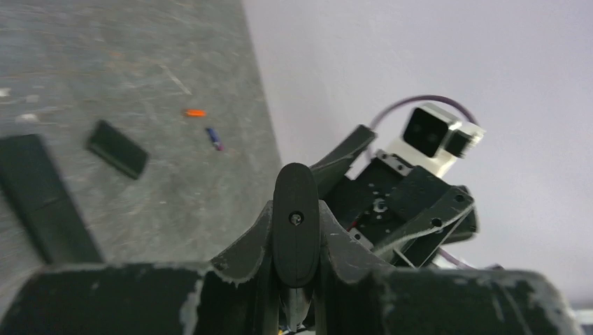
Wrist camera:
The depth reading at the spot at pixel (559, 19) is 647 millimeters.
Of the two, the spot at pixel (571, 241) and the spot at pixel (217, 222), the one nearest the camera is the spot at pixel (217, 222).
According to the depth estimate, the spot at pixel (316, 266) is 87 millimeters from the camera.
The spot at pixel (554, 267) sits 738 millimeters from the camera.
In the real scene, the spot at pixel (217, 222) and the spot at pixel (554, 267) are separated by 818 millimeters, point to point.
